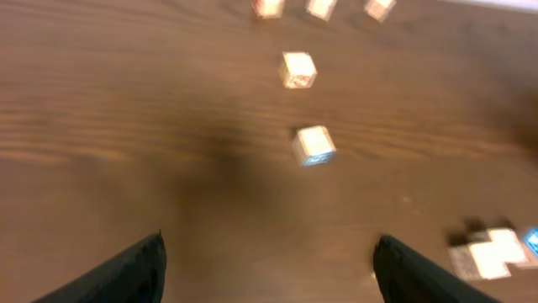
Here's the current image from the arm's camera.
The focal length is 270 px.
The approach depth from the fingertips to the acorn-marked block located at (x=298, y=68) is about 0.270 meters.
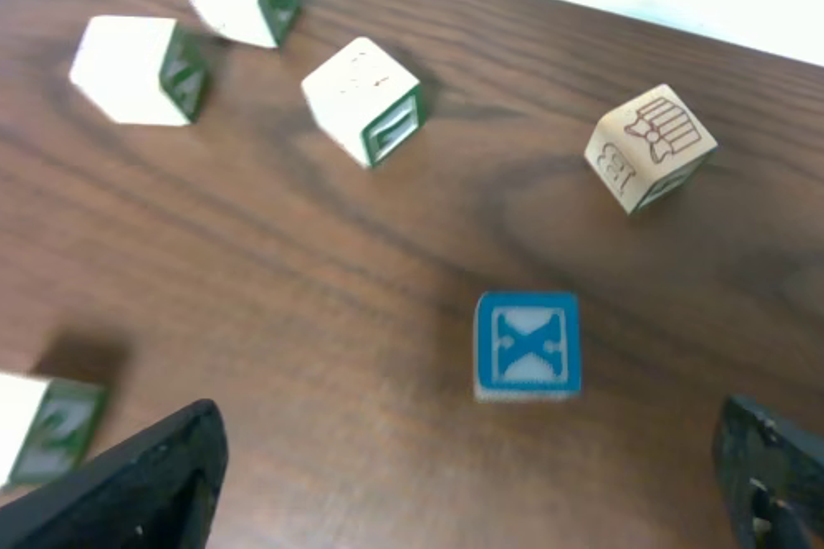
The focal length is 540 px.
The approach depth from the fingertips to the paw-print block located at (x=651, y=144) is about 0.112 meters.
